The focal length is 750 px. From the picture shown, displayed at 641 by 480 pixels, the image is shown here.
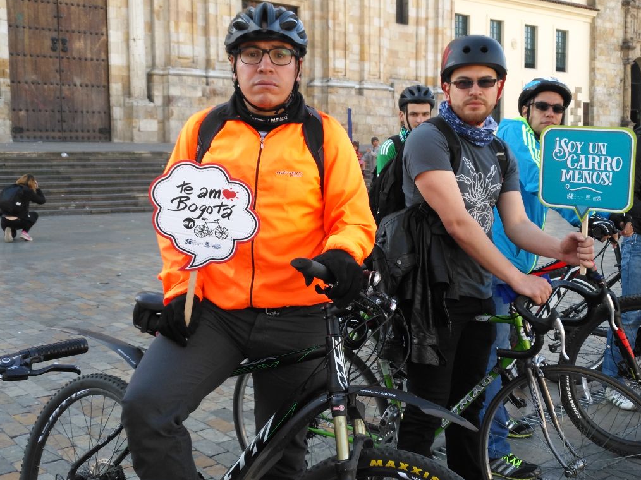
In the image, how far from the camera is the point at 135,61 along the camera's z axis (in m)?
24.2

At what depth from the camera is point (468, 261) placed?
3.14 meters

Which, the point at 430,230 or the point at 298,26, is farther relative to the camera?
the point at 430,230

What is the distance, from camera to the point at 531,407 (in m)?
3.10

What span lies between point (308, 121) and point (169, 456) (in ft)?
3.98

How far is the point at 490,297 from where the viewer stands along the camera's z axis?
127 inches

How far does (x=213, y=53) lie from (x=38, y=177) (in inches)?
368

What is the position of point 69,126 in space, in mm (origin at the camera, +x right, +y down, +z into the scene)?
(-7945, -3618, 23844)

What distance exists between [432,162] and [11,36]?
2248 cm

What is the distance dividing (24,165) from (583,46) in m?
33.6

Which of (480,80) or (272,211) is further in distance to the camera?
(480,80)

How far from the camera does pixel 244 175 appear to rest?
8.31ft

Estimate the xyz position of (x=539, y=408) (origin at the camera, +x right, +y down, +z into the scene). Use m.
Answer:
(0.88, 0.68, 3.00)

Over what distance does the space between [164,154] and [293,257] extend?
19.3 metres

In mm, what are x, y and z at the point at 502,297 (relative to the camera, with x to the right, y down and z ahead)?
(864, 272, 3549)

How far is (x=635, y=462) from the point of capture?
3.40 m

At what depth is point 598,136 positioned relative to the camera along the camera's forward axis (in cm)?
310

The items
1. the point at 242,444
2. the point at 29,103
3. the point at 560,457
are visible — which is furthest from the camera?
the point at 29,103

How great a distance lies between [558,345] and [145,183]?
16.1 m

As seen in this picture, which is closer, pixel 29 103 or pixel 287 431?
pixel 287 431

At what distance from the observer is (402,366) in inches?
127

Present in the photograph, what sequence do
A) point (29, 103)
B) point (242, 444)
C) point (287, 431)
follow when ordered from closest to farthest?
point (287, 431)
point (242, 444)
point (29, 103)

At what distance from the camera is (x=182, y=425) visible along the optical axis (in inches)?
94.5
